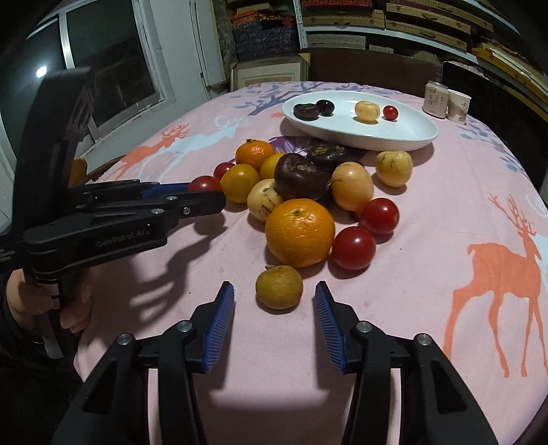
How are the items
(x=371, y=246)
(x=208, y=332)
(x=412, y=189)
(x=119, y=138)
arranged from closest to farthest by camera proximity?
(x=208, y=332) < (x=371, y=246) < (x=412, y=189) < (x=119, y=138)

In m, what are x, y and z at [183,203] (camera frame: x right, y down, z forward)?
(-0.061, -0.020, 0.129)

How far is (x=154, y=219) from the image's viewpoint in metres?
0.088

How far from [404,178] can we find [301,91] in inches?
18.35

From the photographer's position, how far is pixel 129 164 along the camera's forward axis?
1.021 ft

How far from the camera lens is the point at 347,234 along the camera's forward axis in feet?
0.432

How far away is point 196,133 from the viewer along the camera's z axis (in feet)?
1.147

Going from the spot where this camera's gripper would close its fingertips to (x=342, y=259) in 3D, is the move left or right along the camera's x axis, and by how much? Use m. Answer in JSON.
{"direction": "right", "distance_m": 0.042}

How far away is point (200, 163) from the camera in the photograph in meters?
0.270

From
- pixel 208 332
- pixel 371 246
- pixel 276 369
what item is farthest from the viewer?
pixel 371 246

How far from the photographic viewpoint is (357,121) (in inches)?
11.79

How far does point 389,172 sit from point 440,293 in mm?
119

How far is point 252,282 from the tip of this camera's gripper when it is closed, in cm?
2.3

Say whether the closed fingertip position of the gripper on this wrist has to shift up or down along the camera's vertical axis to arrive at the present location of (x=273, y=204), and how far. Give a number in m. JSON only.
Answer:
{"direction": "up", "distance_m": 0.058}

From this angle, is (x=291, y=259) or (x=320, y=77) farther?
(x=320, y=77)

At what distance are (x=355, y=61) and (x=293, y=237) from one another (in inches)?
56.15

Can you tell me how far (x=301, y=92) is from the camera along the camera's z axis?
0.474 meters

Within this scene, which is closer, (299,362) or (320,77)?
(299,362)

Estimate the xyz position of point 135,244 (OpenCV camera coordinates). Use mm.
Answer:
(-65, 5, 82)

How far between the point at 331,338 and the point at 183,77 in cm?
165.1

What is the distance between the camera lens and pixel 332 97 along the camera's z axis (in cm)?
35.1

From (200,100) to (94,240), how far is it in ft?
5.423

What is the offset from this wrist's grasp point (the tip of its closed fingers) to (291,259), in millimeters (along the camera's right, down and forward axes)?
(9, -20, 2)

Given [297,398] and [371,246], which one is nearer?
[297,398]

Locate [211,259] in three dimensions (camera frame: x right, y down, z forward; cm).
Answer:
(-5.1, 2.1, 16.2)

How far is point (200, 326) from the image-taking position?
78 millimetres

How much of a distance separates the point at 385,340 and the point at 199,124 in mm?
470
